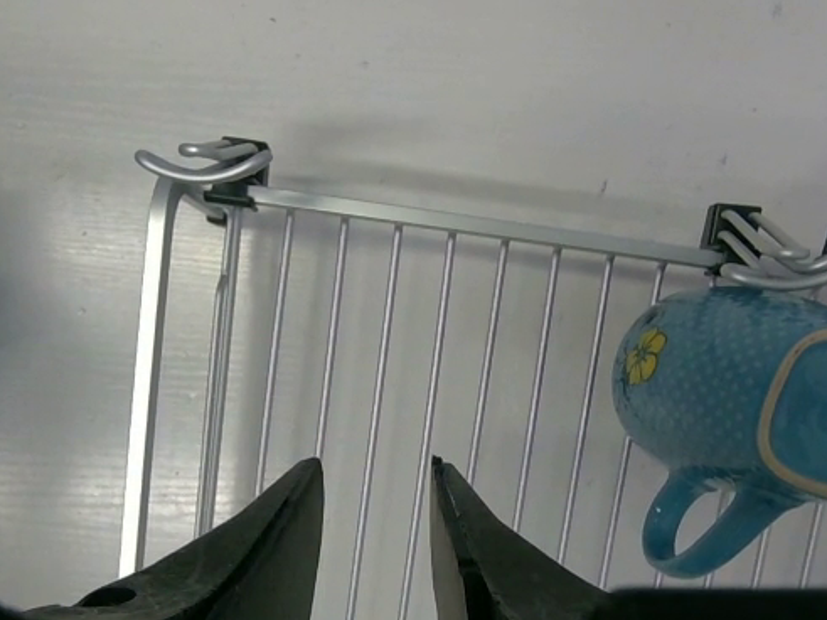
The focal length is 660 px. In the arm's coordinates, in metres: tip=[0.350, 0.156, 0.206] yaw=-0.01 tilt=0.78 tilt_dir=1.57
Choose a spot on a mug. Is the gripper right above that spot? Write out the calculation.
Mug: at (772, 398)
Going straight down, the gripper lands at: (394, 392)
Offset right in the image ≈ 0.115 m
Offset up in the image ≈ 0.013 m
Image right, in the arm's axes = (cos(yaw), sin(yaw)) = (cos(-0.01), sin(-0.01)) = (1.000, -0.010)
Image up, in the arm's axes = (-sin(yaw), cos(yaw)) = (0.010, 1.000)
Move = offset right * image right + offset up * image up = 0.115 * (1.000, -0.010) + 0.013 * (0.010, 1.000) = (0.115, 0.012) m
New position = tip + move = (0.350, 0.156) + (0.115, 0.012) = (0.465, 0.168) m
Distance to move = sqrt(0.115^2 + 0.012^2) = 0.116 m
Lined up (within 0.02 m)? 0.116 >= 0.02, so no
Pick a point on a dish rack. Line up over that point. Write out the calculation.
Dish rack: at (386, 337)
Going straight down, the gripper lands at: (394, 392)
Offset right in the image ≈ -0.004 m
Offset up in the image ≈ 0.029 m
Image right, in the arm's axes = (cos(yaw), sin(yaw)) = (cos(-0.01), sin(-0.01)) = (1.000, -0.010)
Image up, in the arm's axes = (-sin(yaw), cos(yaw)) = (0.010, 1.000)
Move = offset right * image right + offset up * image up = -0.004 * (1.000, -0.010) + 0.029 * (0.010, 1.000) = (-0.004, 0.029) m
New position = tip + move = (0.350, 0.156) + (-0.004, 0.029) = (0.346, 0.185) m
Distance to move = sqrt((-0.004)^2 + 0.029^2) = 0.029 m
Lined up already (within 0.02 m)? 0.029 >= 0.02, so no
